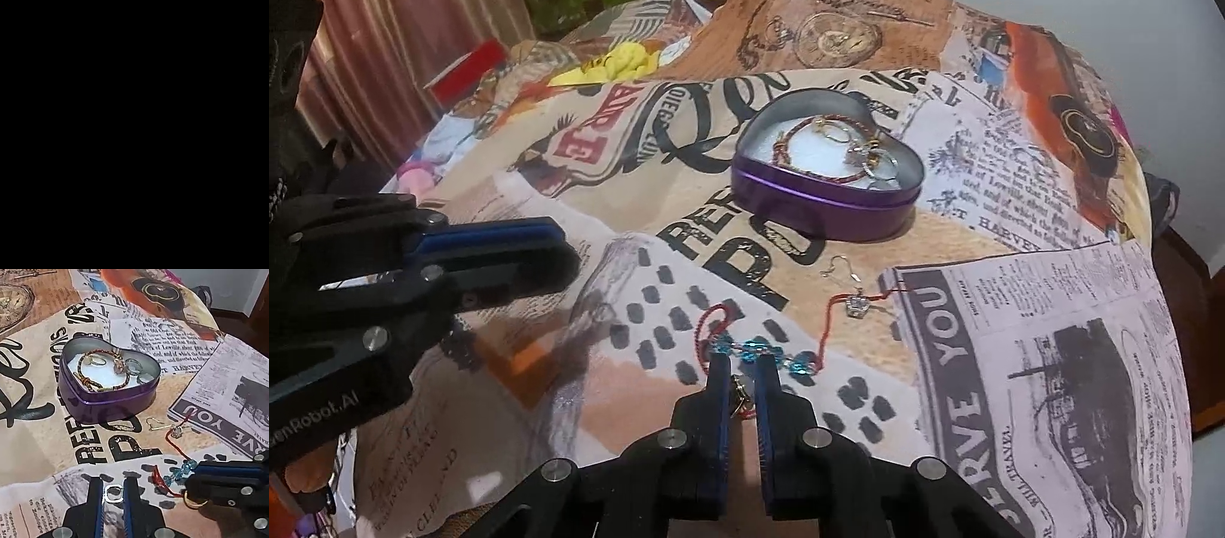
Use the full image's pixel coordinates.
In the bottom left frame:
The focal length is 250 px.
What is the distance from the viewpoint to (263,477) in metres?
0.14

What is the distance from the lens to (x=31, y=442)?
19.8 centimetres

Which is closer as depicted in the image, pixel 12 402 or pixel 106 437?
pixel 106 437

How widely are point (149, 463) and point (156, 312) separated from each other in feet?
1.74

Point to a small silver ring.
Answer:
(114, 492)

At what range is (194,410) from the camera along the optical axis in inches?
10.37

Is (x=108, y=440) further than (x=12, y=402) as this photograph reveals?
No

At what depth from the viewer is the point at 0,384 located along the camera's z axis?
0.25 meters

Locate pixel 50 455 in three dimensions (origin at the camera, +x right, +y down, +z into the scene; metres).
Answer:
(-0.066, 0.041, 0.190)

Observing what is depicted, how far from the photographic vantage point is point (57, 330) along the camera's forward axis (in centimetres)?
31.4

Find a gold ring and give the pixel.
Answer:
[194, 504]

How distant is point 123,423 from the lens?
234 millimetres

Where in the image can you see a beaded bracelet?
[102,374]

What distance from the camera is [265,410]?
0.937 feet

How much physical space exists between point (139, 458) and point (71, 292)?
1.311ft

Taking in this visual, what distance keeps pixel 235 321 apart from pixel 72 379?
7.487ft

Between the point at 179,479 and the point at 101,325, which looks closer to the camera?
the point at 179,479

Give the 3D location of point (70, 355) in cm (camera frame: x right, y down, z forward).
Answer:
(-6.5, -5.0, 25.0)

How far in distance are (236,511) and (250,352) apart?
31.3 cm

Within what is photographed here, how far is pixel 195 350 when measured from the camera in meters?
0.36
